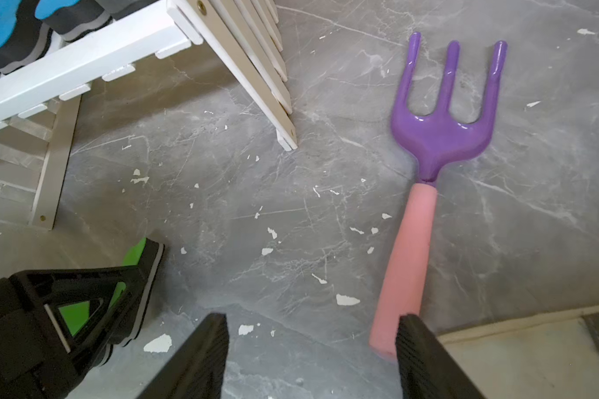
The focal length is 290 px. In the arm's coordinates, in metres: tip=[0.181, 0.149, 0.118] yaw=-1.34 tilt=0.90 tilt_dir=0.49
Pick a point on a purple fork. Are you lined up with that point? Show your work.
Purple fork: at (443, 112)
Where the gripper would land if lowered vertically: (361, 312)
Offset right in the picture ≈ 0.071 m
Offset up in the picture ≈ 0.131 m
Picture right, in the arm's axes = (cos(yaw), sin(yaw)) = (cos(-1.34), sin(-1.34)) = (0.229, -0.973)
Picture up, in the arm's axes = (-sin(yaw), cos(yaw)) = (0.973, 0.229)
Move = offset right × picture right + offset up × picture up = 0.071 × (0.229, -0.973) + 0.131 × (0.973, 0.229) = (0.144, -0.039) m
Target = tip + move = (0.181, 0.149) + (0.144, -0.039) = (0.325, 0.110) m
Distance to move = √(0.144² + (-0.039)²) = 0.149 m
Lined up (within 0.02 m)? 0.149 ≥ 0.02, so no
